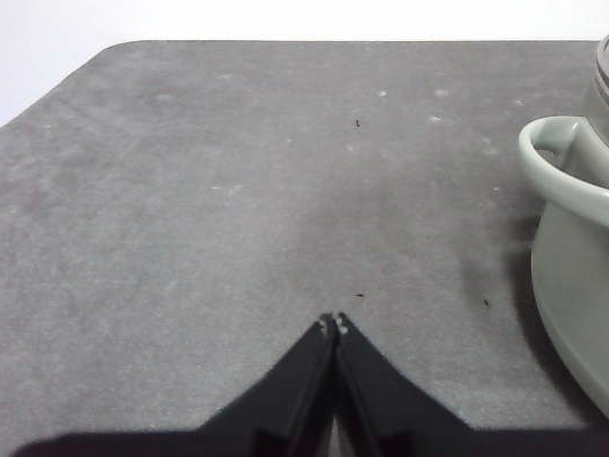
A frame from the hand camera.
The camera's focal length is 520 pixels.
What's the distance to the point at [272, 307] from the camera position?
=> 0.302m
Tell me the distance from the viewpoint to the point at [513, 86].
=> 0.568m
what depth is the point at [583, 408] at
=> 0.237m
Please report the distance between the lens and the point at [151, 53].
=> 0.716m
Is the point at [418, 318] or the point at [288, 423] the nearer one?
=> The point at [288, 423]
